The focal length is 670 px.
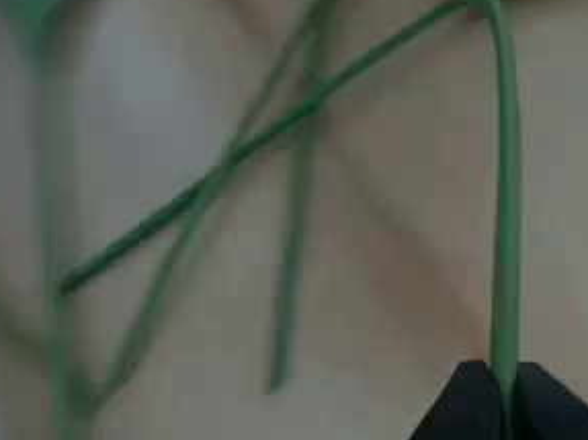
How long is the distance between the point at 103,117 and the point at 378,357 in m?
0.148

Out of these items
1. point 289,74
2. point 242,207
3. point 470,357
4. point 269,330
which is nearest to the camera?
point 470,357

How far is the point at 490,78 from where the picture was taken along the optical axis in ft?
0.789

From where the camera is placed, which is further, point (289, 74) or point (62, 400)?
point (289, 74)

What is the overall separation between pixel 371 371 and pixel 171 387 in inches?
2.36

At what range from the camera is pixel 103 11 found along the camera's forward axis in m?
0.311

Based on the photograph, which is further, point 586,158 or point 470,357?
point 586,158

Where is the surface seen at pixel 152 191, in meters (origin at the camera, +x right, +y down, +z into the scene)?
(-0.047, -0.009, 0.249)

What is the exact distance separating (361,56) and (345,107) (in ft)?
0.084

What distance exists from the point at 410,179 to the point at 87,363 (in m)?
0.117

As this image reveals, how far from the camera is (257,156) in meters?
0.246

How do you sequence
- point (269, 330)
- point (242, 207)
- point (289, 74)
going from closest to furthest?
point (269, 330)
point (242, 207)
point (289, 74)

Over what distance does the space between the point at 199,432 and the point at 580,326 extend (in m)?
0.114

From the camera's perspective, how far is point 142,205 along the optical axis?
0.246 metres

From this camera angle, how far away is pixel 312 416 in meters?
0.188

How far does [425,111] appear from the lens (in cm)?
23.9

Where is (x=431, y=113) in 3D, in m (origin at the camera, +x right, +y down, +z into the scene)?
(0.049, -0.038, 0.238)

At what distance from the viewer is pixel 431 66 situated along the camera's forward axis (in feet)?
0.822

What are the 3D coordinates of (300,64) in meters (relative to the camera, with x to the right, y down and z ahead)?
(0.004, -0.060, 0.266)

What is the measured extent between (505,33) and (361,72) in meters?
0.057

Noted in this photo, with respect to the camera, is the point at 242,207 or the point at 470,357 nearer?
the point at 470,357

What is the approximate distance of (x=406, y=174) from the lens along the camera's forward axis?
0.741 feet

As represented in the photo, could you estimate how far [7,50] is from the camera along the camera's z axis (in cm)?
31.0
